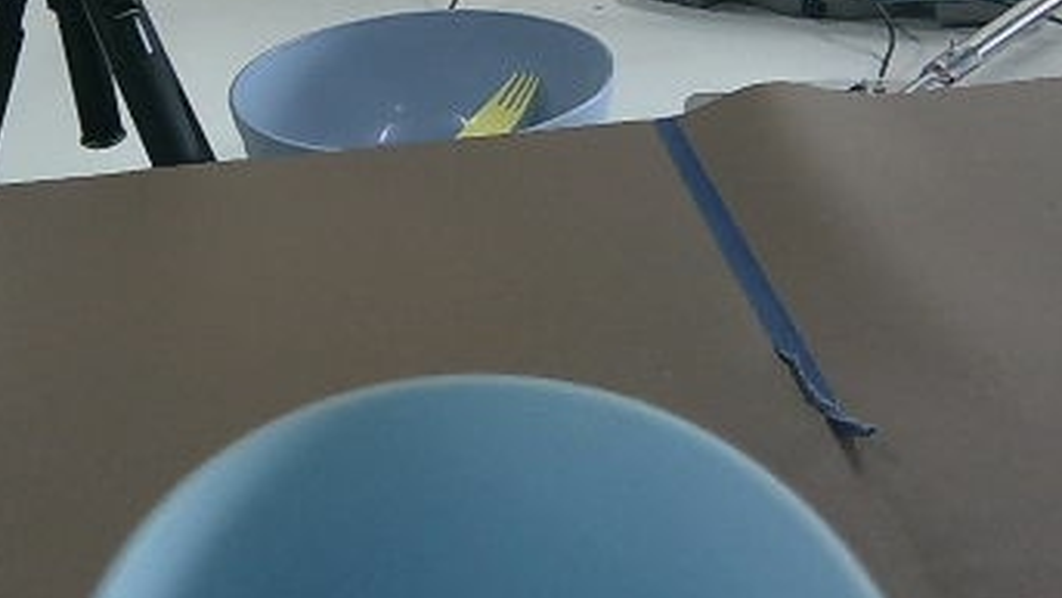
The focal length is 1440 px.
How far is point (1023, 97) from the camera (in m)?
0.622
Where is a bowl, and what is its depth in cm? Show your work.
Pixel: (397, 79)
Opposite edges: (229, 96), (611, 57)
Apparent size = sqrt((611 - 229)**2 + (96 - 57)**2) = 384 px
Actual size ~ 19.7 cm
Depth = focal length * actual size / apparent size = 1440 * 19.7 / 384 = 73.9 cm
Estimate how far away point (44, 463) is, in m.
0.448
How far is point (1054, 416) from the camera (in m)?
0.419
